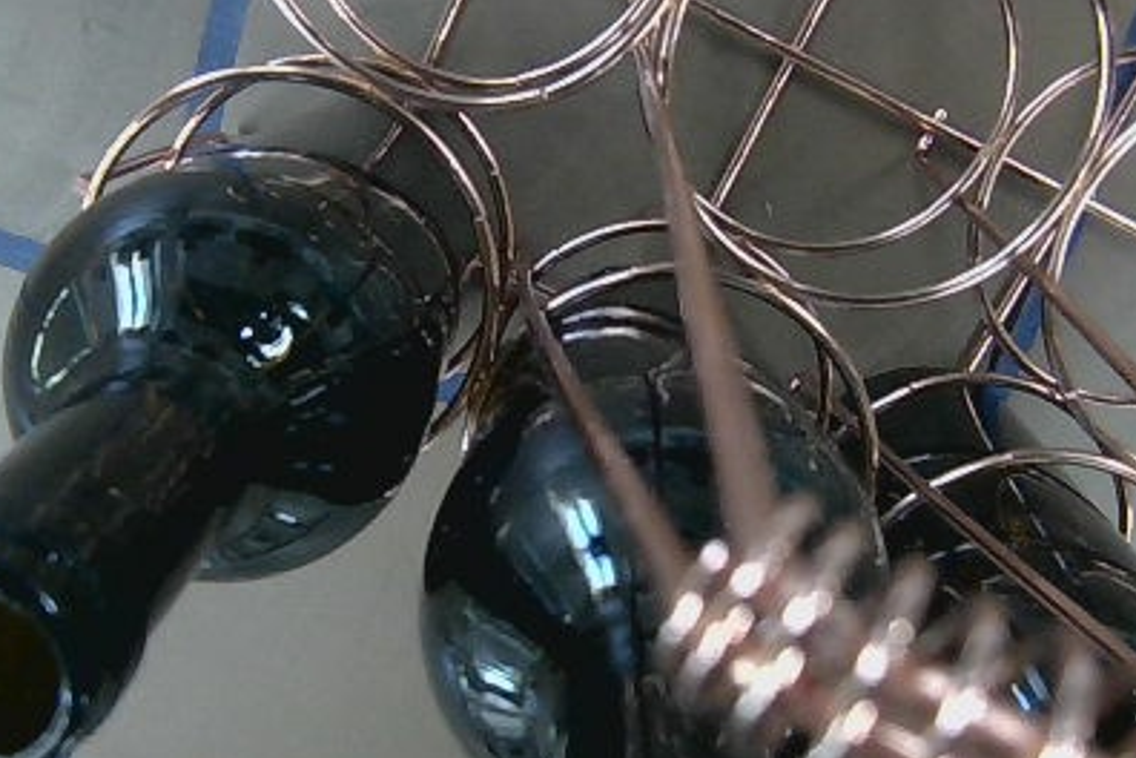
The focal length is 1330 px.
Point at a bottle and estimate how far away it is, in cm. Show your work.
Position in the image: (225, 348)
Edges: (7, 397), (304, 559)
Apparent size = sqrt((304 - 7)^2 + (559 - 397)^2) = 338 px
True size: about 5.6 cm
Distance = focal length * true size / apparent size = 1330 * 5.6 / 338 = 22.0 cm
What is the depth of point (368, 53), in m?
0.363
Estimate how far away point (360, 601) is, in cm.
41.6
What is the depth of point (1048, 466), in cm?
34.3
